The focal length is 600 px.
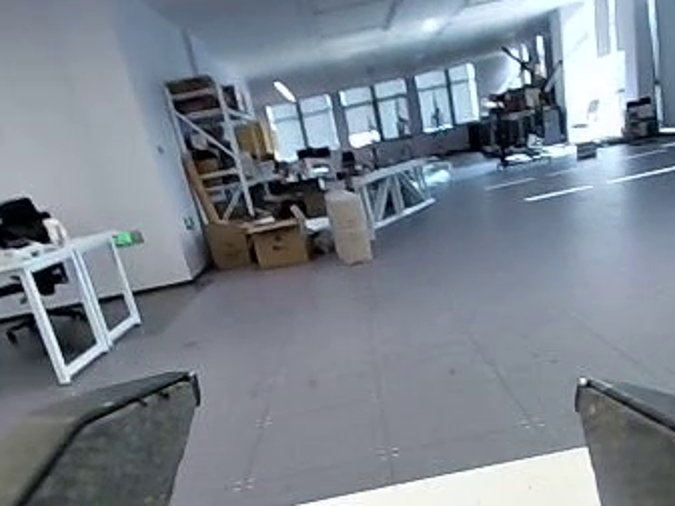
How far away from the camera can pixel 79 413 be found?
0.073 meters

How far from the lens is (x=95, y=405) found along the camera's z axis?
0.076m

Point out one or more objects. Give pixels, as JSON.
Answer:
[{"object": "black office chair", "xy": [19, 225]}, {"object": "grey floor", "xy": [523, 315]}]

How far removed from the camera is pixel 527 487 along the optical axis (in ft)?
1.305

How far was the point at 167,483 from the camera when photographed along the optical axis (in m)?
0.089

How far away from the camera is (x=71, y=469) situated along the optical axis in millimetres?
66

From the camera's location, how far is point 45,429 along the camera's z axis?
0.228 ft

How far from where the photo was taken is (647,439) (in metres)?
0.069

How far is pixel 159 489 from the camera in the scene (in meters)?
0.087
